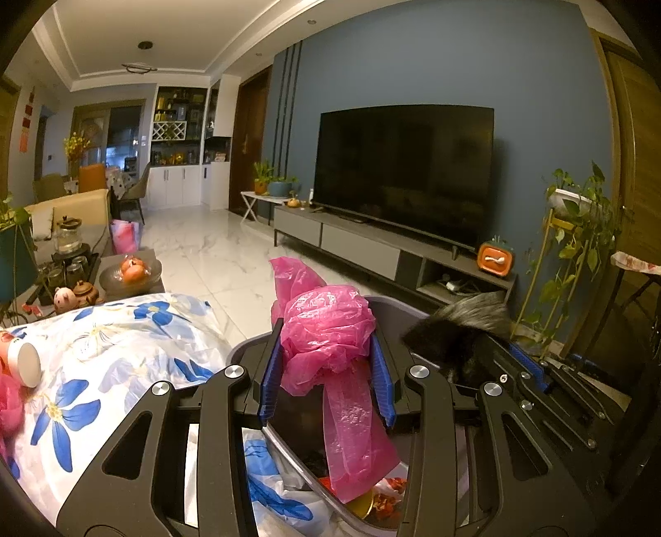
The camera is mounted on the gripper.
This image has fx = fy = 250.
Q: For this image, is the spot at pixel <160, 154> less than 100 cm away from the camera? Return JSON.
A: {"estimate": false}
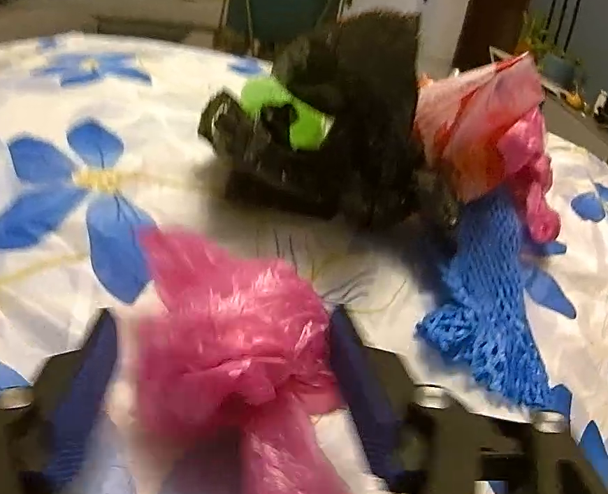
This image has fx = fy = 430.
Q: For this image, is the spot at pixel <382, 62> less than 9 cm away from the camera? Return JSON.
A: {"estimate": false}
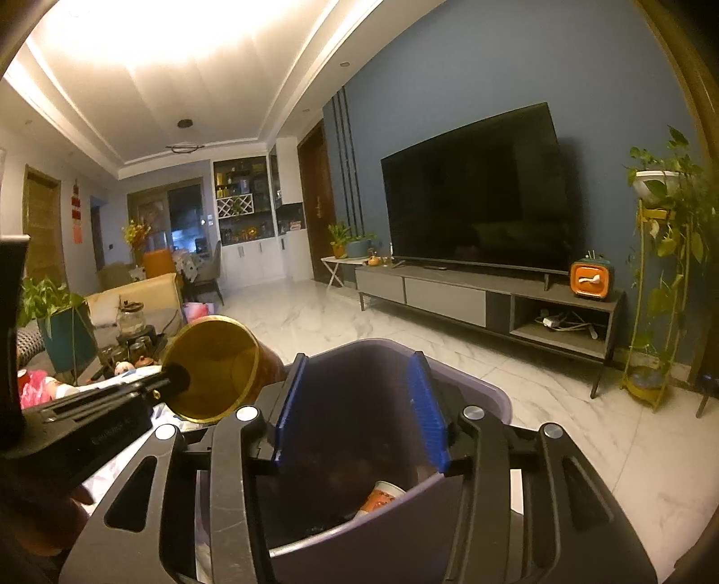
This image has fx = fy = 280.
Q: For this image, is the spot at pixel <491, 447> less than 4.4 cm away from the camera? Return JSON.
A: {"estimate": false}
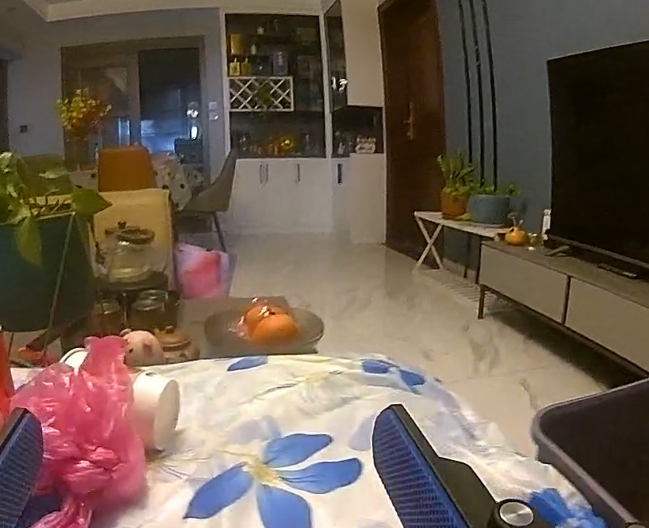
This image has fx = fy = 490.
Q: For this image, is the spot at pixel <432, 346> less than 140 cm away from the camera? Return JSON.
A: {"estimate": false}
